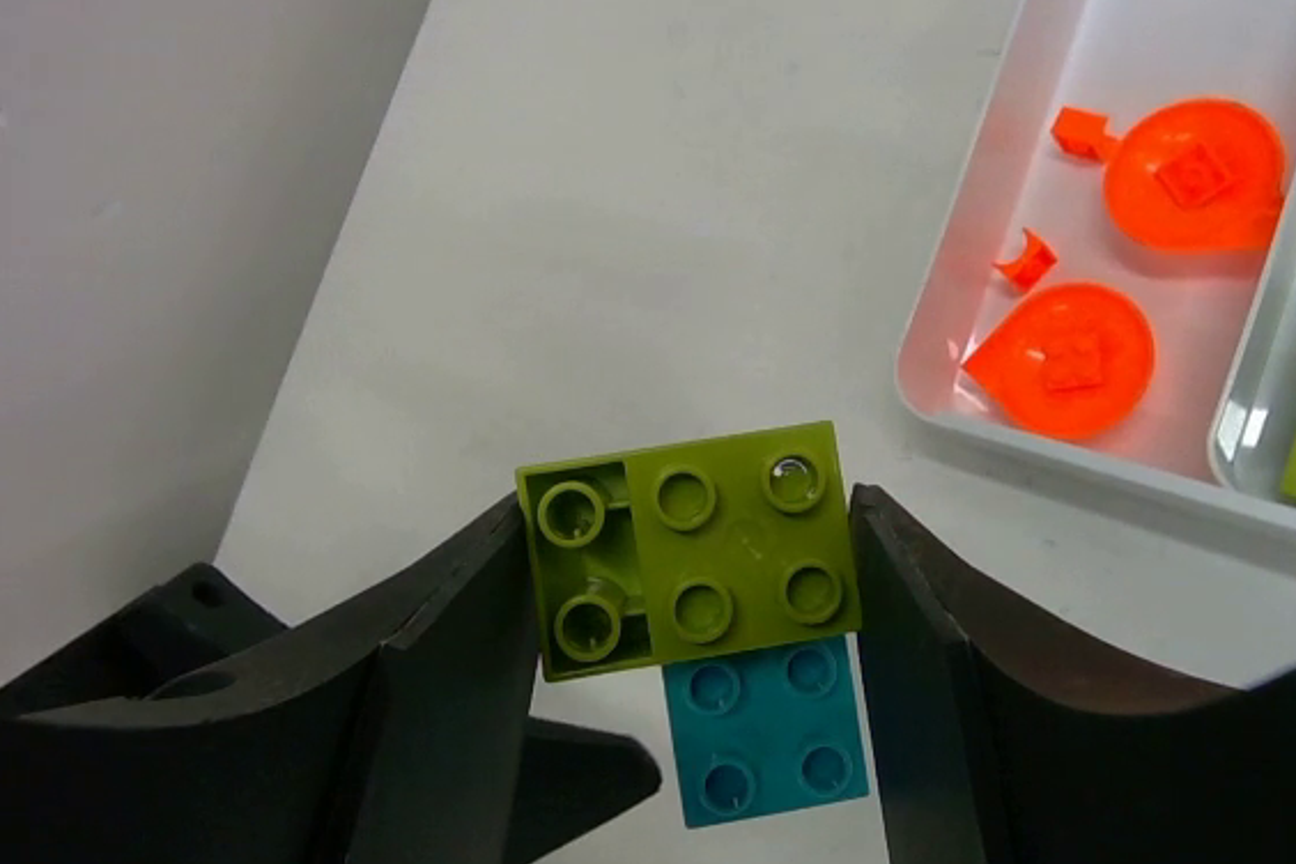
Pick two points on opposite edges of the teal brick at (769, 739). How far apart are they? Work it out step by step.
Actual size ≈ 2.4 cm
Edges: (755, 654), (782, 813)
Size in the image = sqrt((782 - 755)^2 + (813 - 654)^2) = 161 px
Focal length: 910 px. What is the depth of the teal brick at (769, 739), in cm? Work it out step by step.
Depth = focal length * actual size / size in the image = 910 * 2.4 / 161 = 13.6 cm
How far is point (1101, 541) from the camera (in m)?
0.27
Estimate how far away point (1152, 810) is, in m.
0.05
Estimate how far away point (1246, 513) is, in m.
0.21
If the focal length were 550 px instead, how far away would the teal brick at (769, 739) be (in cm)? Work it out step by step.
Depth = focal length * actual size / size in the image = 550 * 2.4 / 161 = 8.2 cm
